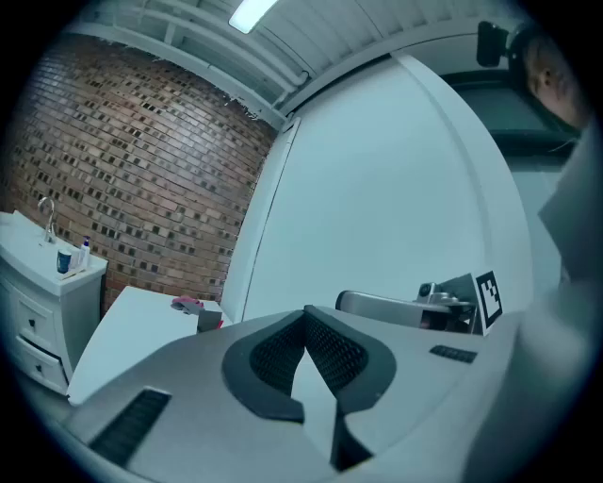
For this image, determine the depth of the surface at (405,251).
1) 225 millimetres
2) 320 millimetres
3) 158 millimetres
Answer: 2)
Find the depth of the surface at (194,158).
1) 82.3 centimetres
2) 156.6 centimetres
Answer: 1)
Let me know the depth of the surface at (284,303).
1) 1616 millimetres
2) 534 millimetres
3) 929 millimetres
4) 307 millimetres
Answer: 2)
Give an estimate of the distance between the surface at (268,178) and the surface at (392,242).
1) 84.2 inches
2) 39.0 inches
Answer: 2)
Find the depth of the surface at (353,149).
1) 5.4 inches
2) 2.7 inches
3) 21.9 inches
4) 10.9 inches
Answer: 3)
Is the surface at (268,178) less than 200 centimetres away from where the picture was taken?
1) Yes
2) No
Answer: 1)
